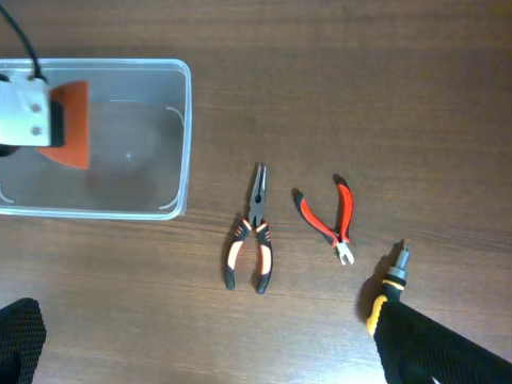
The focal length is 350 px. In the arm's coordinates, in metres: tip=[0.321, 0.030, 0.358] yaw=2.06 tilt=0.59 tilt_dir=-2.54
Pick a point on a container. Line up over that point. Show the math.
Container: pixel (132, 186)
Spot straight below the gripper: (230, 261)
Offset right in the image ≈ -0.139 m
Offset up in the image ≈ 0.101 m
Image right, in the arm's axes = (cos(yaw), sin(yaw)) = (cos(2.06), sin(2.06)) = (-0.470, 0.883)
Image up, in the arm's axes = (-sin(yaw), cos(yaw)) = (-0.883, -0.470)
Move = offset right × image right + offset up × image up = -0.139 × (-0.470, 0.883) + 0.101 × (-0.883, -0.470) = (-0.024, -0.170) m
Target = tip + move = (0.321, 0.030) + (-0.024, -0.170) = (0.297, -0.140) m
Length of the move = √((-0.024)² + (-0.170)²) = 0.172 m
Lined up already (within 0.02 m)? 0.172 ≥ 0.02, so no
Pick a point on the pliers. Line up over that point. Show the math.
Pliers: pixel (253, 223)
Spot straight below the gripper: (230, 261)
Offset right in the image ≈ 0.029 m
Offset up in the image ≈ 0.049 m
Image right, in the arm's axes = (cos(yaw), sin(yaw)) = (cos(2.06), sin(2.06)) = (-0.470, 0.883)
Image up, in the arm's axes = (-sin(yaw), cos(yaw)) = (-0.883, -0.470)
Move = offset right × image right + offset up × image up = 0.029 × (-0.470, 0.883) + 0.049 × (-0.883, -0.470) = (-0.057, 0.003) m
Target = tip + move = (0.321, 0.030) + (-0.057, 0.003) = (0.264, 0.033) m
Length of the move = √((-0.057)² + 0.003²) = 0.057 m
Lined up already (within 0.02 m)? 0.057 ≥ 0.02, so no
